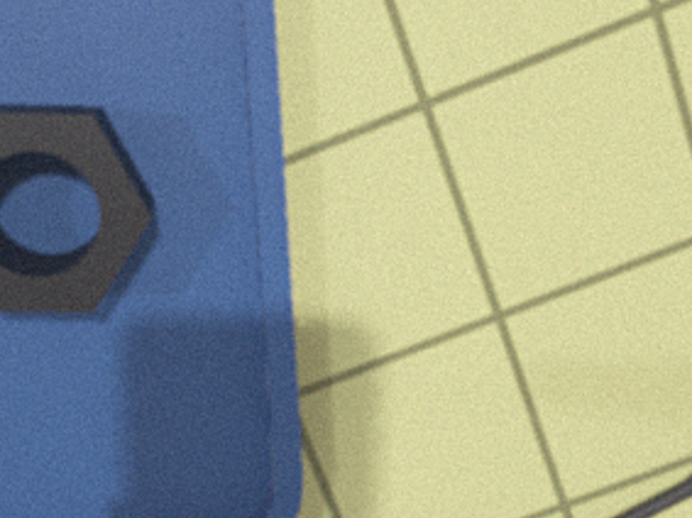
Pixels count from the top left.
**Question:** Next: the spot at pixel x=331, y=326 or the nut at x=11, y=262, which is closer to the camera?
**Answer:** the nut at x=11, y=262

**Question:** Can you tell me which is farther away, the spot at pixel x=45, y=69 or the spot at pixel x=605, y=294?
**Answer:** the spot at pixel x=605, y=294

**Question:** What's the z-distance of the spot at pixel x=211, y=504 from the camera?
**Answer:** 22.3 cm

**Question:** What distance is the spot at pixel x=138, y=489 from the camera at?
**Answer:** 21.9 cm

**Question:** Taking depth into account, what's the distance between the spot at pixel x=211, y=504 and the nut at x=11, y=262?
**Answer:** 7.5 cm

**Question:** Is the separation between the spot at pixel x=201, y=392 and the camera under 9 cm?
**Answer:** nope

